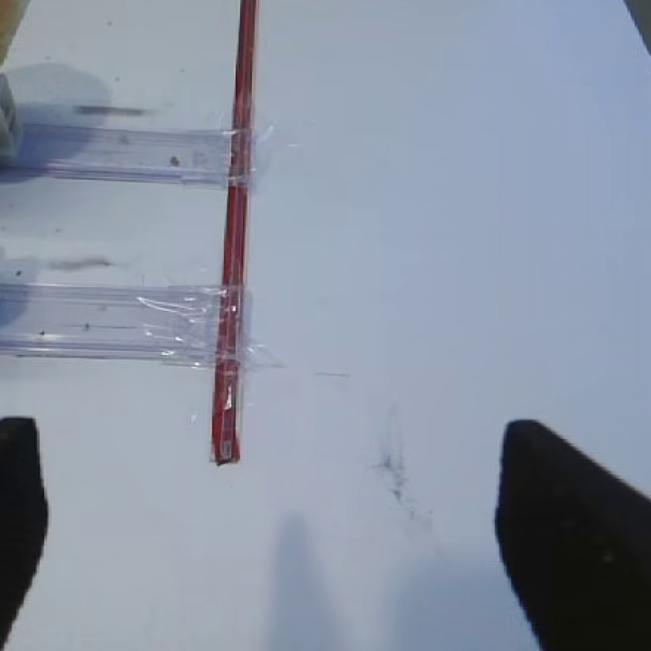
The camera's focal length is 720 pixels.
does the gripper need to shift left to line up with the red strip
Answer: Yes
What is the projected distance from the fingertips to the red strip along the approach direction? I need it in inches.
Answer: Approx. 7.0 inches.
